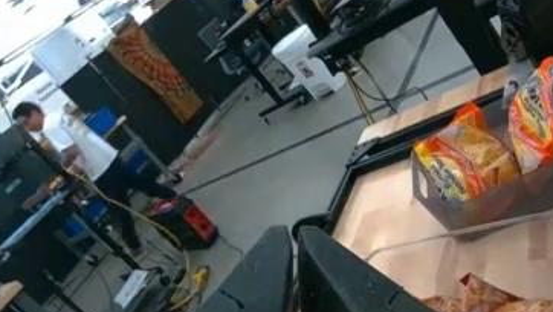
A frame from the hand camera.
Of the spot at pixel [333, 295] and the spot at pixel [211, 110], is the latter farther from the camera?
yep

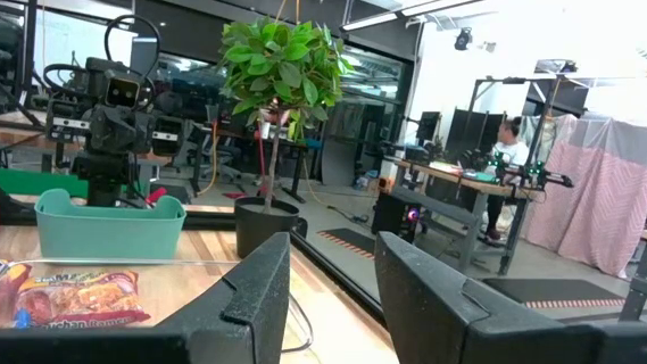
Of the spot at pixel [517, 259] and the spot at pixel [358, 255], is the latter farther from the camera?
nope

